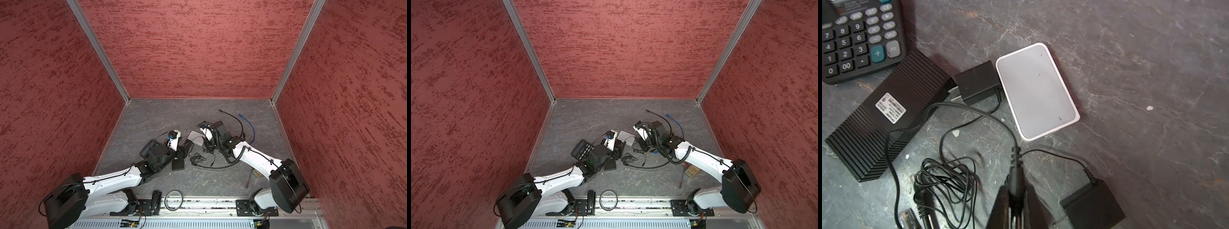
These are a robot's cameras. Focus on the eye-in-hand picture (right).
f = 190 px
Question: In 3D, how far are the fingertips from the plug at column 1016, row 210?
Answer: 13 mm.

